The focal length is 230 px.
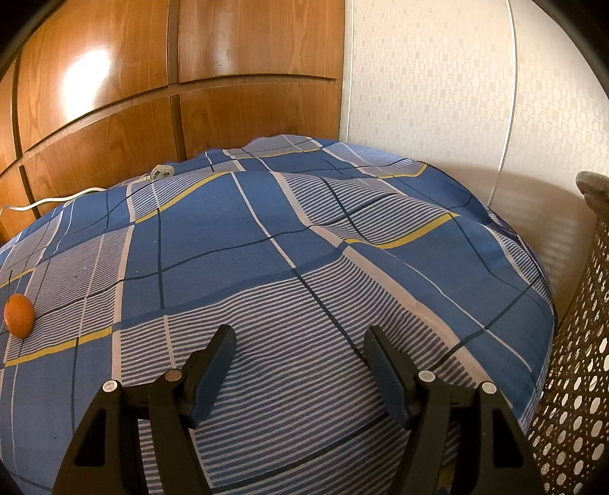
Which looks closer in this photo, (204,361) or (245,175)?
(204,361)

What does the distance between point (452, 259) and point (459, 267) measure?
0.035 feet

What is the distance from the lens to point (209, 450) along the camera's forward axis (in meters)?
0.071

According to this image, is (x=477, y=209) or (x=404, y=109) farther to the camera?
(x=404, y=109)

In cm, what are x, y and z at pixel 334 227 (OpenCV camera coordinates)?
(3.2, -3.5, 20.8)

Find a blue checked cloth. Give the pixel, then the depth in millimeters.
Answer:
(305, 248), 183 millimeters

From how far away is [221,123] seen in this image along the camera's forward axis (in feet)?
1.301

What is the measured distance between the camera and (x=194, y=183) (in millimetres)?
231

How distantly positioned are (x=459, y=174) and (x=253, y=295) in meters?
0.392

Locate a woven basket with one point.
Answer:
(575, 362)

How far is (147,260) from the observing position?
170mm

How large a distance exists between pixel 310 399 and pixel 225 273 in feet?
0.342

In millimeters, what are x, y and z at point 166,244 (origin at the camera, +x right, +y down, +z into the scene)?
(-120, -20, 188)

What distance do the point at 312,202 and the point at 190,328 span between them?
0.156 meters

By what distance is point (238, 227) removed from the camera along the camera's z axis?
8.11 inches

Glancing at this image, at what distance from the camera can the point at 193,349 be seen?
4.40 inches

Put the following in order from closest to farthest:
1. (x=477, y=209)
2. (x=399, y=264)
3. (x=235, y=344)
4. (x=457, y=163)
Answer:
(x=235, y=344), (x=399, y=264), (x=477, y=209), (x=457, y=163)

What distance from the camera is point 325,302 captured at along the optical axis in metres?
0.141

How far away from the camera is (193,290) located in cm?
14.7
